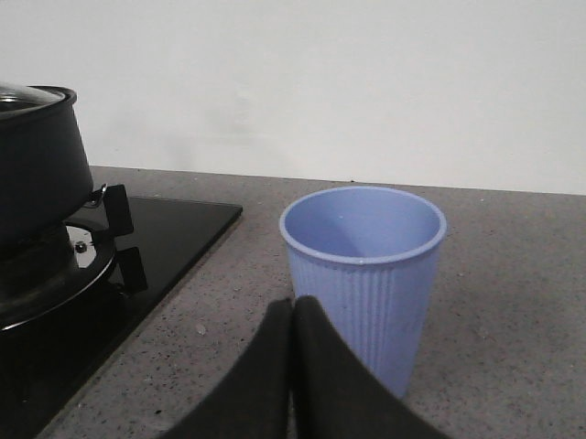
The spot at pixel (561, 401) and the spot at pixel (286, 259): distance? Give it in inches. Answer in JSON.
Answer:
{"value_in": 8.8}
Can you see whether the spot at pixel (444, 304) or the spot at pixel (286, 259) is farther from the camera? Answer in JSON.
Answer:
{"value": "spot at pixel (286, 259)"}
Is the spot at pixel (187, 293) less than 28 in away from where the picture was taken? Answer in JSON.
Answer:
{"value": true}
